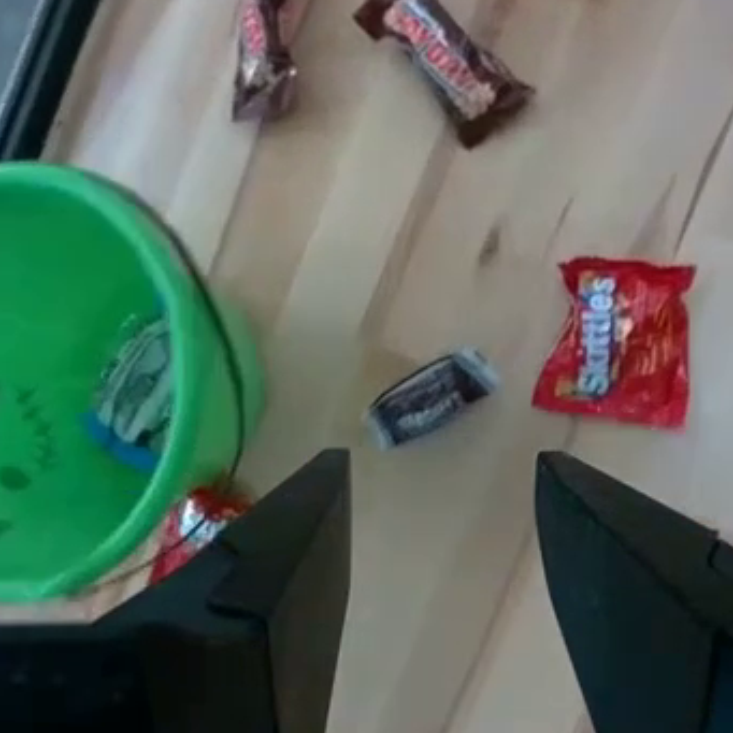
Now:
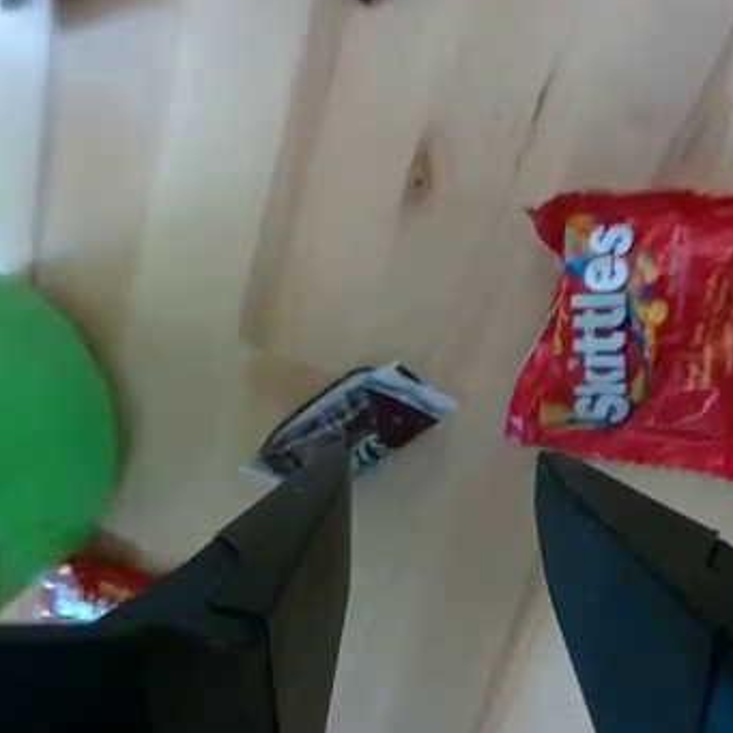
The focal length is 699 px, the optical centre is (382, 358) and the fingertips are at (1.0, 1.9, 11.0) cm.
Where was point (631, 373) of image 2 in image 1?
[611, 361]
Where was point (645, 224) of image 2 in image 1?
[622, 278]
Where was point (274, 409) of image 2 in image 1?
[378, 384]
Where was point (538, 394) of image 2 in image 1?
[557, 372]
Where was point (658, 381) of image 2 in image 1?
[626, 367]
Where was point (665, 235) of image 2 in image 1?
[632, 285]
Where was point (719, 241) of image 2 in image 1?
[660, 291]
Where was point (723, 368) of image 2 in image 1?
[661, 361]
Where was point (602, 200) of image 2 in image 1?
[600, 263]
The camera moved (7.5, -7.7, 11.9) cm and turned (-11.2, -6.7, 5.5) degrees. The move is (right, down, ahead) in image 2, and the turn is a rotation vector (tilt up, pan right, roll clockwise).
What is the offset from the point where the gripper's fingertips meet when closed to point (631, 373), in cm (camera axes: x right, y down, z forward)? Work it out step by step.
In image 1: (611, 361)
Lens distortion: small
Corrected for the turn = (611, 361) rotated by (11.2, 6.7, -5.5) degrees = (704, 192)
Shift in y = 192 - 373 = -181 px
Pixels from centre = 192 - 358 = -166 px
Depth = (focal length × move down - pixels from centre × move ahead) / shift = (699 × (-7.7) - (-166) × 11.9) / (-181) = (-5382.3 - (-1975.4)) / (-181) = -3406.9 / (-181) = 18.8 cm
Right of the camera = (x - centre x) × depth / focal length = (631 - 382) × 18.8 / 699 = 6.7 cm
Down from the camera = (y - centre y) × depth / focal length = (373 - 358) × 18.8 / 699 = 0.4 cm
From the fingertips = (right, down, depth) - fingertips = (6.7, 0.4, 18.8) - (1.0, 1.9, 11.0) = (5.7, -1.5, 7.8) cm
Between the fingers? no
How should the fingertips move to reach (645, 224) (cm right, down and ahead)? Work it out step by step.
In image 1: (622, 278)
Lens distortion: small
Corrected for the turn = (622, 278) rotated by (11.2, 6.7, -5.5) degrees = (715, 97)
Shift in y = 97 - 224 = -127 px
Pixels from centre = 97 - 358 = -261 px
Depth = (focal length × move down - pixels from centre × move ahead) / shift = (699 × (-7.7) - (-261) × 11.9) / (-127) = (-5382.3 - (-3105.9)) / (-127) = -2276.4 / (-127) = 17.9 cm
Right of the camera = (x - centre x) × depth / focal length = (645 - 382) × 17.9 / 699 = 6.7 cm
Down from the camera = (y - centre y) × depth / focal length = (224 - 358) × 17.9 / 699 = -3.4 cm
From the fingertips = (right, down, depth) - fingertips = (6.7, -3.4, 17.9) - (1.0, 1.9, 11.0) = (5.7, -5.3, 6.9) cm
Between the fingers? no
